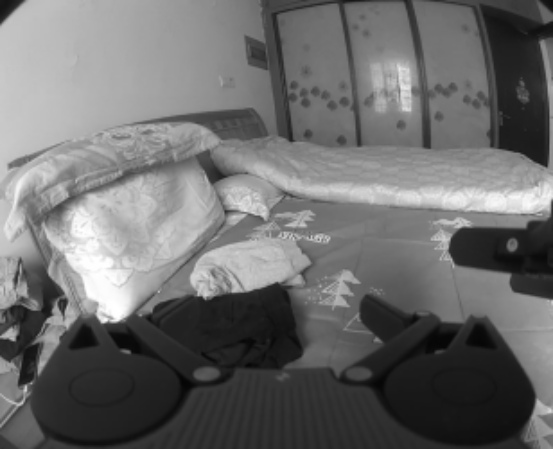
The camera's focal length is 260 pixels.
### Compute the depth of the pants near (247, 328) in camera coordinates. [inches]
15.7 inches

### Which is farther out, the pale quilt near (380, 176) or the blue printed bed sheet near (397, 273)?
the pale quilt

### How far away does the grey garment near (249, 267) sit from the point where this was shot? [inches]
23.8 inches

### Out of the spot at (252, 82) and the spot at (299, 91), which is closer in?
the spot at (252, 82)

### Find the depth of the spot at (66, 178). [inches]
15.6 inches

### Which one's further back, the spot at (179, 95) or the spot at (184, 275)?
the spot at (179, 95)

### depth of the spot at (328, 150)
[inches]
61.0 inches

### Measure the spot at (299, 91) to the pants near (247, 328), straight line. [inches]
89.4 inches

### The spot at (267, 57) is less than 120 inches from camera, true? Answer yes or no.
yes

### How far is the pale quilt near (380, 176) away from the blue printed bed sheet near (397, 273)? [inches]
24.5 inches

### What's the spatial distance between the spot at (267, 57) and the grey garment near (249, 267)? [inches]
87.3 inches

